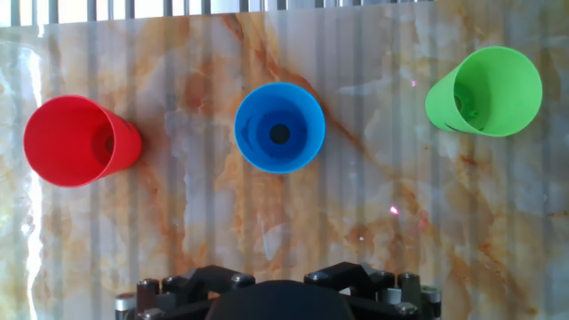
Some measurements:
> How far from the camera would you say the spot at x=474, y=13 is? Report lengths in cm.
Maybe 42.7 cm.
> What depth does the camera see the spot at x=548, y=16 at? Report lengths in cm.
42.8 cm or so.
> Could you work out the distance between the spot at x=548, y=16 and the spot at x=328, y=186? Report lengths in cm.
It comes to 29.7 cm.
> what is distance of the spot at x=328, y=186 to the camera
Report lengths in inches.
Depth: 16.7 in.
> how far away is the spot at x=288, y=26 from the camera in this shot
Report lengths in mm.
It's about 424 mm away.
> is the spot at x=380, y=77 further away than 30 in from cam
no
